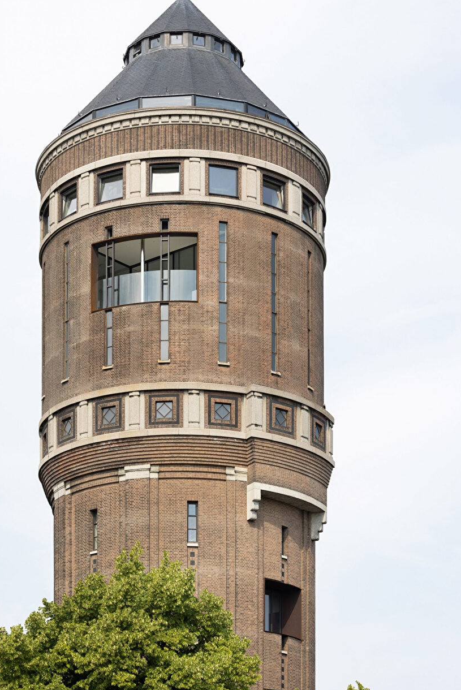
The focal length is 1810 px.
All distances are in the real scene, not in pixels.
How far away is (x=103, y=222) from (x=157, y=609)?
21563mm

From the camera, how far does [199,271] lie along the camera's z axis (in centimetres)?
7844

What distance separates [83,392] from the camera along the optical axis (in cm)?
7863

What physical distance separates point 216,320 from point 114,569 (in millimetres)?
11523

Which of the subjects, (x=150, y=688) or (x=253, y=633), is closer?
(x=150, y=688)

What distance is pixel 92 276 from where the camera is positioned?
7975 centimetres

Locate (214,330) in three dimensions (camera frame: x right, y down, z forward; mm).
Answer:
(-683, -646, 77937)

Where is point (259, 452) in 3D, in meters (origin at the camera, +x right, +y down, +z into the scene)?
(1.25, 4.57, 77.00)

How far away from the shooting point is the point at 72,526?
7844 cm

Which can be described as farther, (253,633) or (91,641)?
(253,633)

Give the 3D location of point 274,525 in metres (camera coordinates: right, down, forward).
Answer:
(1.90, 7.78, 78.01)

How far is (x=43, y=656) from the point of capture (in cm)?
6269

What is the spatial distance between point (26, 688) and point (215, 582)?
15138 millimetres

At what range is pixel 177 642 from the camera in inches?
2511

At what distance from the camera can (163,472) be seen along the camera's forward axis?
7632cm

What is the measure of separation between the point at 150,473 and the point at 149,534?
2.60 m

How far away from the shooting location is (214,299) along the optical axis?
78124mm

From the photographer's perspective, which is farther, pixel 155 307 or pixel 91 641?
pixel 155 307

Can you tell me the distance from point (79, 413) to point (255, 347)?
8.15 meters

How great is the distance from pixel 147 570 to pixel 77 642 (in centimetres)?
1243

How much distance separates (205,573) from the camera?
75318 millimetres
